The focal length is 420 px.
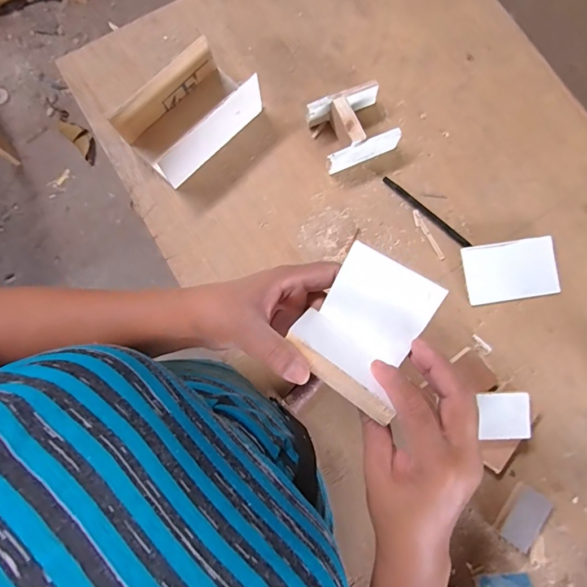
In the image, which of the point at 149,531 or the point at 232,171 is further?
the point at 232,171

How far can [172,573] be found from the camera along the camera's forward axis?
19.7 centimetres

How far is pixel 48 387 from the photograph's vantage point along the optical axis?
0.235 meters

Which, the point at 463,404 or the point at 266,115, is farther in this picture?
the point at 266,115

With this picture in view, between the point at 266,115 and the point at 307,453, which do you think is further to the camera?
the point at 266,115

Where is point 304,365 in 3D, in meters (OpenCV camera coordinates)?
(0.008, 0.047, 0.277)

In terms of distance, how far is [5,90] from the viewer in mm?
1375

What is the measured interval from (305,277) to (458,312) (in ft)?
0.760

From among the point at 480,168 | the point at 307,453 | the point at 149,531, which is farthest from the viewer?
the point at 480,168

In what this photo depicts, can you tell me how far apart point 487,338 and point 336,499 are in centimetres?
23.5

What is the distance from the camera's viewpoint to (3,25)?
142.0 cm

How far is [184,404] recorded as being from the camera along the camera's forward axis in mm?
275

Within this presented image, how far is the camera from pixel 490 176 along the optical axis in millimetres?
486

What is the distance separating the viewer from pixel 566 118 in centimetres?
49.1

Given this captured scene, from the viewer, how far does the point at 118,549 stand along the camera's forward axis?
0.626 ft

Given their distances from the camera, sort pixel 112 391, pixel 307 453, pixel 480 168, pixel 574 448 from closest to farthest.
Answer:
pixel 112 391, pixel 307 453, pixel 574 448, pixel 480 168

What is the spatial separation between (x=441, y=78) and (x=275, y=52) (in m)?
0.207

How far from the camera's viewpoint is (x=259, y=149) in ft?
1.643

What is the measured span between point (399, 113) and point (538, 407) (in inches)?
14.50

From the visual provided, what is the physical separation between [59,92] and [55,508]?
1546 mm

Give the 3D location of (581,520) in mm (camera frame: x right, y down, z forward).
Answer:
(292, 229, 424)

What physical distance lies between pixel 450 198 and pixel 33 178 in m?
1.337

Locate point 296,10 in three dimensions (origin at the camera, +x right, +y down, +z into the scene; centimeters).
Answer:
(0.4, -35.8, 52.3)
